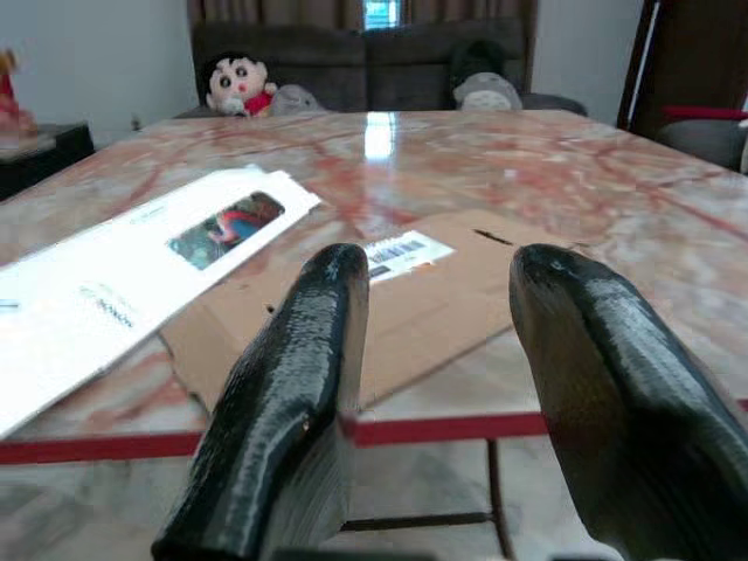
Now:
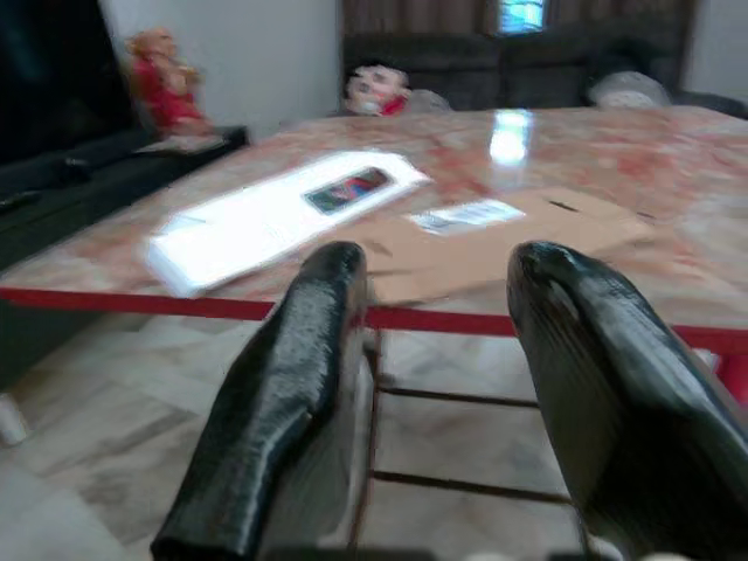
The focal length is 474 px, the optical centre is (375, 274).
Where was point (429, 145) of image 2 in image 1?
[312, 155]
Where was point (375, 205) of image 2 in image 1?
[264, 247]
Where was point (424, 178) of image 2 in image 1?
[318, 201]
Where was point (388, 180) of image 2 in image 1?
[277, 210]
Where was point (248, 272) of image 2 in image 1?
[90, 378]
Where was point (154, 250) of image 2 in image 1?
out of view
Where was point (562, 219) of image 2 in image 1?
[497, 255]
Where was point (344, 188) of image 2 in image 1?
[220, 226]
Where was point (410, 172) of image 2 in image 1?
[303, 196]
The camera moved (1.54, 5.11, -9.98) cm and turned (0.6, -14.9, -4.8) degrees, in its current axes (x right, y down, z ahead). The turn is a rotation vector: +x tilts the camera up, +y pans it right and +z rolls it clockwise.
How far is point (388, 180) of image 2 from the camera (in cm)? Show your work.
Same point in image 1: (277, 210)
Lens distortion: small
Without the rotation = (277, 210) rotated by (-0.6, 14.9, 4.8) degrees = (407, 213)
Shift in y = 213 - 180 = 33 px
Pixels from centre = 213 - 274 = -61 px
Depth = (focal length * move down - pixels from centre * move ahead) / shift = (474 * 5.11 - (-61) * (-9.98)) / 33 = (2422.14 - 608.78) / 33 = 1813.36 / 33 = 55.0 cm
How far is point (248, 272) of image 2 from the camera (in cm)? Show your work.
Same point in image 1: (90, 378)
Lens distortion: small
Without the rotation = (90, 378) rotated by (-0.6, 14.9, 4.8) degrees = (231, 355)
Shift in y = 355 - 272 = 83 px
Pixels from centre = 355 - 274 = 81 px
Depth = (focal length * move down - pixels from centre * move ahead) / shift = (474 * 5.11 - 81 * (-9.98)) / 83 = (2422.14 - (-808.38)) / 83 = 3230.52 / 83 = 38.9 cm
